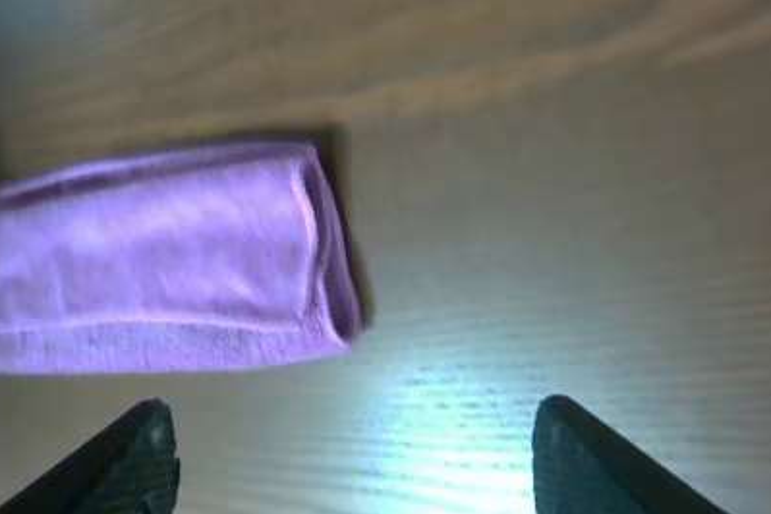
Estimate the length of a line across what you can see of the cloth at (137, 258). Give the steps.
True size ~ 11.3 cm
Opposite edges: (125, 160), (151, 371)
Apparent size = sqrt((151 - 125)**2 + (371 - 160)**2) = 213 px
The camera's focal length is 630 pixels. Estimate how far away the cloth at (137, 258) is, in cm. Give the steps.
Distance from the camera = focal length * true size / apparent size = 630 * 11.3 / 213 = 33.4 cm
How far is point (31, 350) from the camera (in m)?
0.38
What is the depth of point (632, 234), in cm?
22.5
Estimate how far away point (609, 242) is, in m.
0.23
